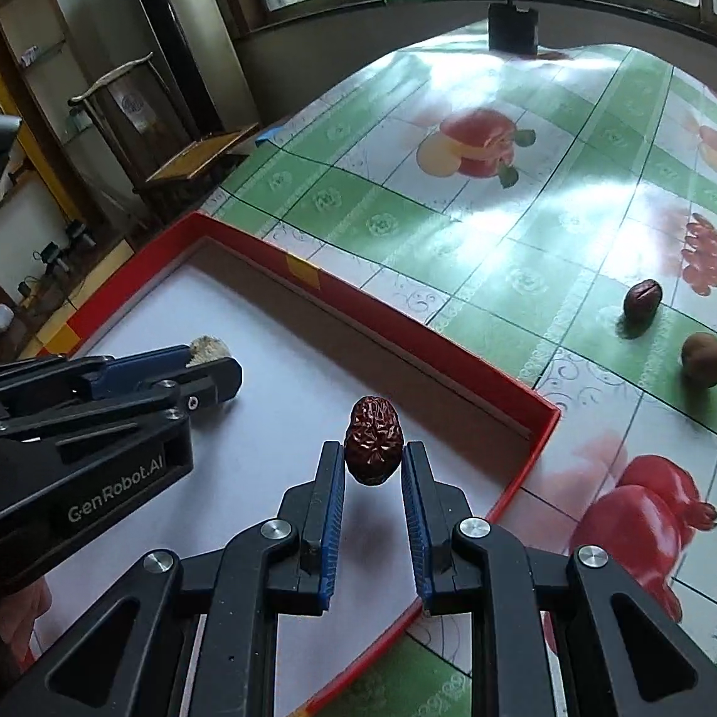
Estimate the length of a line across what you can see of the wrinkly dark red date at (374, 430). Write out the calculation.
Actual size: about 3.0 cm
Edges: (369, 485), (378, 397)
Apparent size = sqrt((378 - 369)^2 + (485 - 397)^2) = 88 px
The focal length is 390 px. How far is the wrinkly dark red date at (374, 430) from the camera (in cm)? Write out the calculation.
Depth = focal length * actual size / apparent size = 390 * 3.0 / 88 = 13.3 cm
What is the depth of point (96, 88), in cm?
94.0
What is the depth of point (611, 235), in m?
0.197
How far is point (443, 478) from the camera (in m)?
0.139
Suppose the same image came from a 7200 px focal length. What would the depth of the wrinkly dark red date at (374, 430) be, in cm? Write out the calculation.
Depth = focal length * actual size / apparent size = 7200 * 3.0 / 88 = 245.5 cm
